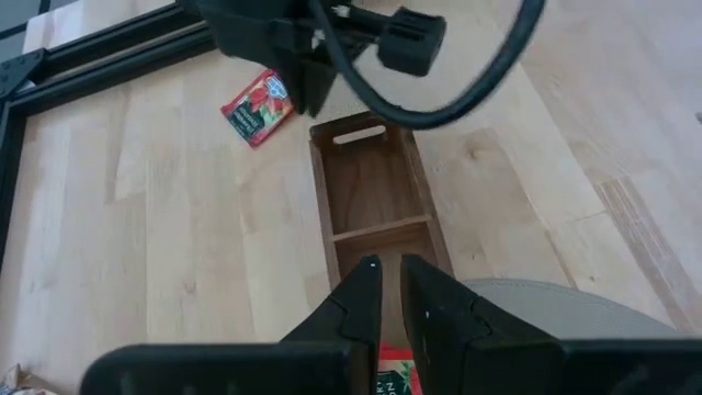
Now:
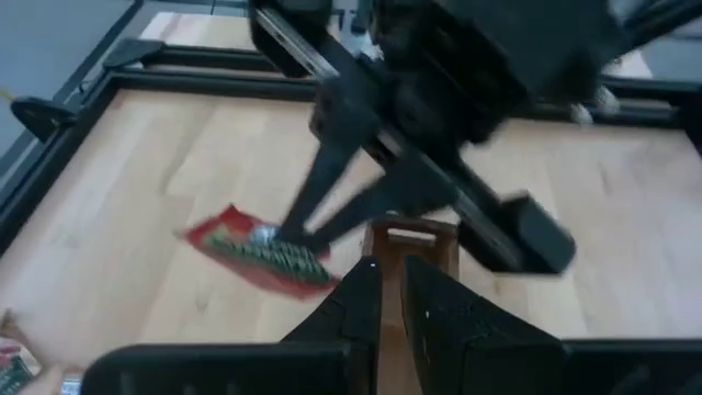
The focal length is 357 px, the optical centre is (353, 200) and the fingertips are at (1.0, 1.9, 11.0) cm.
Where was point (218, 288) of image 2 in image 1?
[200, 263]
